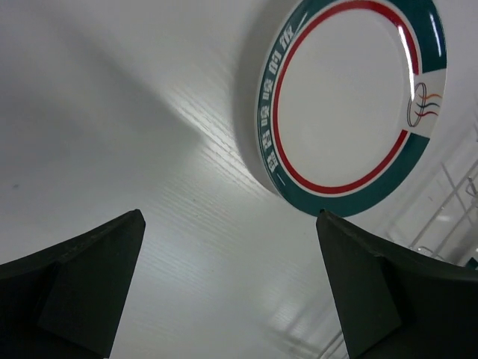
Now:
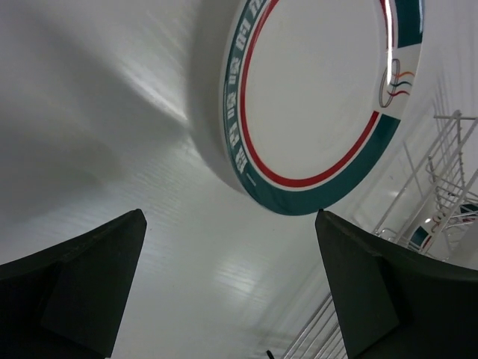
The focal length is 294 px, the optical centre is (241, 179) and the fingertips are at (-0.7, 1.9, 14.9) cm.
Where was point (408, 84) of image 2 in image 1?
[435, 106]
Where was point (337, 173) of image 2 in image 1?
[366, 184]
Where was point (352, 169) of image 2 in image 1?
[383, 181]
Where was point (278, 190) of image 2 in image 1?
[308, 194]
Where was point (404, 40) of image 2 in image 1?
[428, 65]
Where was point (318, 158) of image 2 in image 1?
[348, 169]
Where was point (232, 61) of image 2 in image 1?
[265, 82]
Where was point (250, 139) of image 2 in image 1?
[281, 145]
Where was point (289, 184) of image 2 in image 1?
[319, 190]
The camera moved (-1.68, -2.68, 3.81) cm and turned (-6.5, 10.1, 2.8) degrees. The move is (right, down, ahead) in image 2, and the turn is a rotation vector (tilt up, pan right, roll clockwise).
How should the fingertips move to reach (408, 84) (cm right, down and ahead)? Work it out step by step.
Same point in image 1: (435, 106)
Lens distortion: small
With the camera's turn undone = (435, 106) rotated by (6.5, -10.1, -2.8) degrees = (369, 70)
Disparity in x = 369 − 408 = -39 px
Pixels from centre = 369 − 241 = 128 px
Depth = (focal length × move right − pixels from centre × move ahead) / disparity = (294 × (-1.68) − 128 × 3.81) / (-39) = (-493.92 − 487.68) / (-39) = -981.6 / (-39) = 25.2 cm
Right of the camera ≈ 14.5 cm
Down from the camera ≈ -8.2 cm
From the fingertips = (right, down, depth) − fingertips = (14.5, -8.2, 25.2) − (-0.7, 1.9, 14.9) = (15.2, -10.1, 10.3) cm
Between the fingers? no
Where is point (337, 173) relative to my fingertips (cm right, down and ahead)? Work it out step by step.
Same point in image 1: (366, 184)
Lens distortion: small
With the camera's turn undone = (366, 184) rotated by (6.5, -10.1, -2.8) degrees = (308, 147)
Disparity in x = 308 − 337 = -29 px
Pixels from centre = 308 − 241 = 67 px
Depth = (focal length × move right − pixels from centre × move ahead) / disparity = (294 × (-1.68) − 67 × 3.81) / (-29) = (-493.92 − 255.27) / (-29) = -749.19 / (-29) = 25.8 cm
Right of the camera = (x − centre x) × depth / focal length = (337 − 241) × 25.8 / 294 = 8.4 cm
Down from the camera = (y − centre y) × depth / focal length = (173 − 179) × 25.8 / 294 = -0.5 cm
From the fingertips = (right, down, depth) − fingertips = (8.4, -0.5, 25.8) − (-0.7, 1.9, 14.9) = (9.1, -2.4, 10.9) cm
Between the fingers? no
